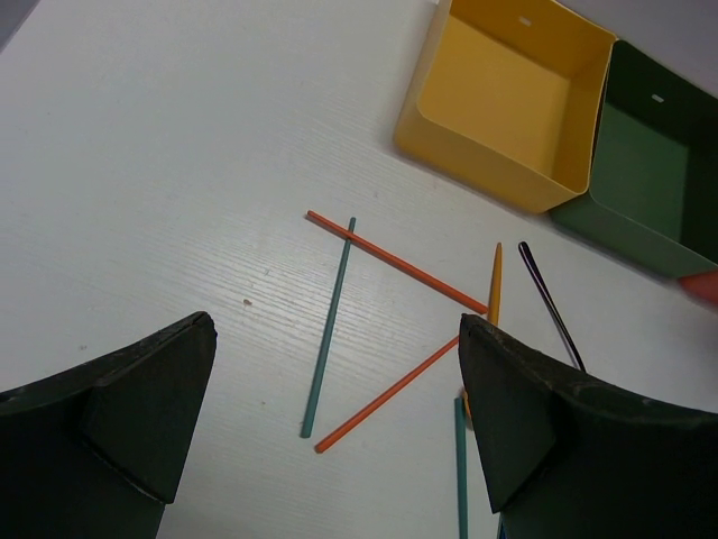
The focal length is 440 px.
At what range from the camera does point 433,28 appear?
1.429ft

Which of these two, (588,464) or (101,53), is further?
(101,53)

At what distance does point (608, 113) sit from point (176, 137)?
1.593ft

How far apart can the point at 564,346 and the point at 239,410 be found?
1.022ft

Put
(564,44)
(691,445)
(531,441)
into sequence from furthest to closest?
(564,44) → (531,441) → (691,445)

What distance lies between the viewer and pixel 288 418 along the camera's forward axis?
341 mm

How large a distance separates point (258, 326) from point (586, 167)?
0.333 meters

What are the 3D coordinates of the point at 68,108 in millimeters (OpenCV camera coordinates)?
(-225, -132, 348)

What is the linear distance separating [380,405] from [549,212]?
26.5 centimetres

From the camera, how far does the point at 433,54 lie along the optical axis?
1.268 ft

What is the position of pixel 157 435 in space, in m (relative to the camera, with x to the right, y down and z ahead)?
(-0.047, 0.039, 0.107)

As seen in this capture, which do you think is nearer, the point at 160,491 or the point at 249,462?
the point at 160,491

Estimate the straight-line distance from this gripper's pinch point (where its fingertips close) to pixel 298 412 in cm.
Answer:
21.9

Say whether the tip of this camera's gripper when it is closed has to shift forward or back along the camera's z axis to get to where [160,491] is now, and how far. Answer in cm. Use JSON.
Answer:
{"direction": "back", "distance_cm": 4.1}

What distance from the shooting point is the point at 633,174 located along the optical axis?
0.509m

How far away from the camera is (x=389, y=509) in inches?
13.69

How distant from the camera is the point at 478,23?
485 millimetres

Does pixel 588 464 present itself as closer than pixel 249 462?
Yes

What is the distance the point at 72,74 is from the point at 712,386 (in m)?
0.693

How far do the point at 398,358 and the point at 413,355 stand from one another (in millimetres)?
14

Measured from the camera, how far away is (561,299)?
1.443ft

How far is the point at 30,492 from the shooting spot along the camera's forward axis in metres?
0.066

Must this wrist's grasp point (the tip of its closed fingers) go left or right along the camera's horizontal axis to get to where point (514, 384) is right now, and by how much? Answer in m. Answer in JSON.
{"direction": "right", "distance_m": 0.042}

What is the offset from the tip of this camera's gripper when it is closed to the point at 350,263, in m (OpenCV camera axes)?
(0.005, -0.026, 0.234)

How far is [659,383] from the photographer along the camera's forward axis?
454 millimetres

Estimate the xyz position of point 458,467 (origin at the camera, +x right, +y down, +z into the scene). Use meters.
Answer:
(0.091, 0.163, 0.369)

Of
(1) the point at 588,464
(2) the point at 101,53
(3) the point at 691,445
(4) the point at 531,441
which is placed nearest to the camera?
(3) the point at 691,445
